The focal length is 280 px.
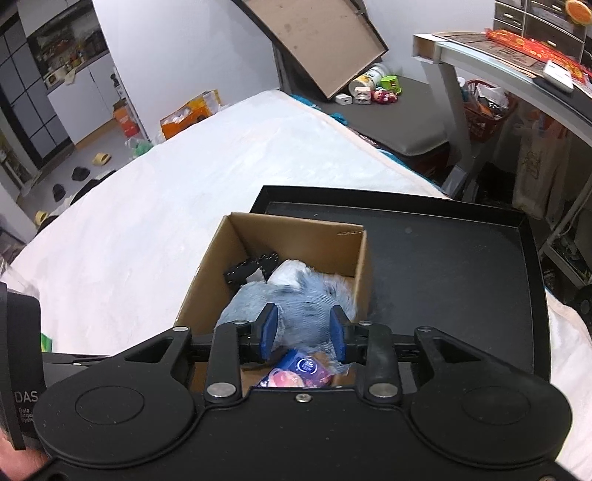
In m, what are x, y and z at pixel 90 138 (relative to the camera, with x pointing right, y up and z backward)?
(-1.909, 0.952, -1.792)

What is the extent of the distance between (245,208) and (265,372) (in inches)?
9.68

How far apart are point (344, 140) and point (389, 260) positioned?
10.08 inches

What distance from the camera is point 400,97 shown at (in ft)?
2.112

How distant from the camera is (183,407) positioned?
0.155 ft

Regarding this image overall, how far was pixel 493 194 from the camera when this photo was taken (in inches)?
23.23

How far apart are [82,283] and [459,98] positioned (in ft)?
2.404

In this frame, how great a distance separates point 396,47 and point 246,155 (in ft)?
2.178

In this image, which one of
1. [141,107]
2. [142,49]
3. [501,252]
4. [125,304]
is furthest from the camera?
[141,107]

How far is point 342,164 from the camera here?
0.436 m

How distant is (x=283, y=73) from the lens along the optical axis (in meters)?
1.422

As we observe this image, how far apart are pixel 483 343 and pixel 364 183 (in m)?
0.278

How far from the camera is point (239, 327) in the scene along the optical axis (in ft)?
0.316

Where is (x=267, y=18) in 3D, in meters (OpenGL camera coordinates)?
(-0.088, 0.555, -0.504)

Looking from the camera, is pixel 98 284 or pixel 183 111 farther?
pixel 183 111

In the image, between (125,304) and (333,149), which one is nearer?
(125,304)

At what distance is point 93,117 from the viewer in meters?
1.732

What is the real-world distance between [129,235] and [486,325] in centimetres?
55.2

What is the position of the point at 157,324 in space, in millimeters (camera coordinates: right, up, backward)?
(-190, -103, -311)

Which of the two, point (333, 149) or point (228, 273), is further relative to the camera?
point (333, 149)

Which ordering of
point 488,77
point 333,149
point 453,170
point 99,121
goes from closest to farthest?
1. point 488,77
2. point 333,149
3. point 453,170
4. point 99,121

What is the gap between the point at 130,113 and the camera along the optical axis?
1507 millimetres

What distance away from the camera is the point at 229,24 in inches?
42.67
